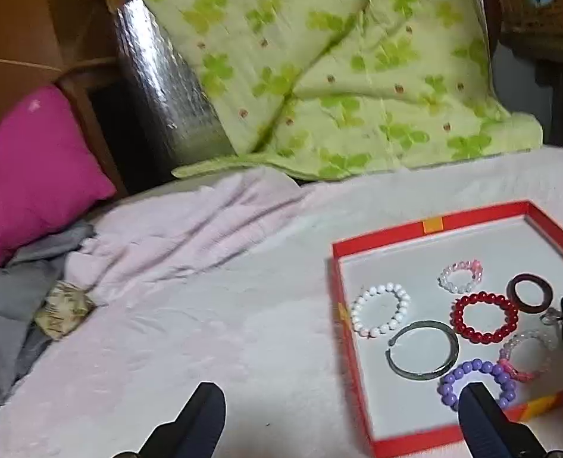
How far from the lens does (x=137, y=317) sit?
19.98 inches

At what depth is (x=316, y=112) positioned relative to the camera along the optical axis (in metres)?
0.85

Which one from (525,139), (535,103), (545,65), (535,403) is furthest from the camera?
(535,103)

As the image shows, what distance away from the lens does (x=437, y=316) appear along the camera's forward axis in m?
0.31

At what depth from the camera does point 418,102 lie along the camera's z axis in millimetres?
778

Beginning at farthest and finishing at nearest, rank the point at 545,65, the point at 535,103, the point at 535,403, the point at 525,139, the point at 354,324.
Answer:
1. the point at 535,103
2. the point at 545,65
3. the point at 525,139
4. the point at 354,324
5. the point at 535,403

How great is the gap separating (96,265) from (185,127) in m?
0.55

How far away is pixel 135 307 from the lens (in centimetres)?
54.0

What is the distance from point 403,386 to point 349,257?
0.20 metres

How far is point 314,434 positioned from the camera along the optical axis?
10.15 inches

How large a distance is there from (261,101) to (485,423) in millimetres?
880

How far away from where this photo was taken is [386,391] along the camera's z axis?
0.866 ft

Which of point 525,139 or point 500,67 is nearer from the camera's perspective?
point 525,139

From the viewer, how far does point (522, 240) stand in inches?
14.48

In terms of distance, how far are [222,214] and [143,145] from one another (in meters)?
0.60

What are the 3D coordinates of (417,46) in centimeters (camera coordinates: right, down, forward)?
(32.1, -48.3, 80.8)

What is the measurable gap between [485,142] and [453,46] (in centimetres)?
33.8

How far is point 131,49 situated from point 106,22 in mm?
156

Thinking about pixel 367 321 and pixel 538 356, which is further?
pixel 367 321

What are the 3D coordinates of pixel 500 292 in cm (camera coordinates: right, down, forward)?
(21.5, 5.7, 31.1)

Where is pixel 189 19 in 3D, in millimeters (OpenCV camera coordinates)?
(-261, -562, 842)

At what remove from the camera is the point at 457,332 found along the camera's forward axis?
288mm

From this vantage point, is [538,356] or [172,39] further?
[172,39]
